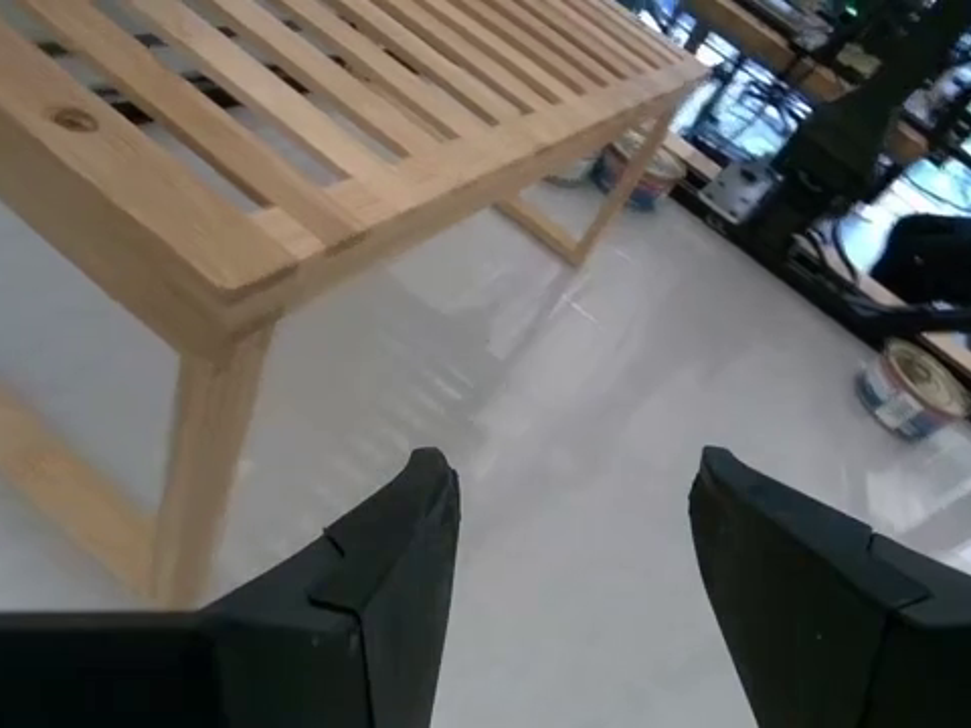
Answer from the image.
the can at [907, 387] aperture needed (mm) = 76
